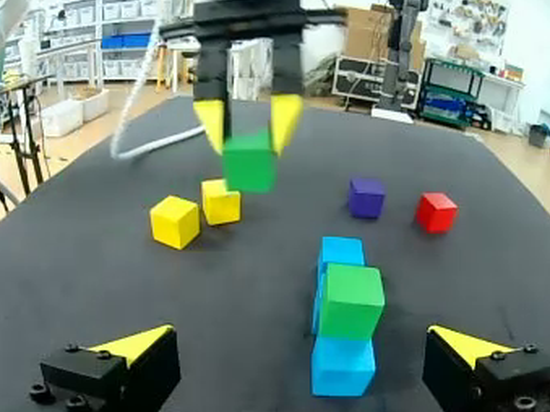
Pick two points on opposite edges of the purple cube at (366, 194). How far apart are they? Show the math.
Real span ≈ 4.1 cm
Endpoints: (366, 179), (366, 219)
Span in the image = 219 - 179 = 40 px
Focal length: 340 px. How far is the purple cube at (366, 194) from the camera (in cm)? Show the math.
Distance = focal length * real span / span in the image = 340 * 4.1 / 40 = 34.8 cm
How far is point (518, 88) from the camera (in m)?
3.911
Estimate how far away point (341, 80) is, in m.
3.633
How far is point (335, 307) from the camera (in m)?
0.168
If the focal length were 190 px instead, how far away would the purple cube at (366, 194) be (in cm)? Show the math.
Distance = focal length * real span / span in the image = 190 * 4.1 / 40 = 19.5 cm
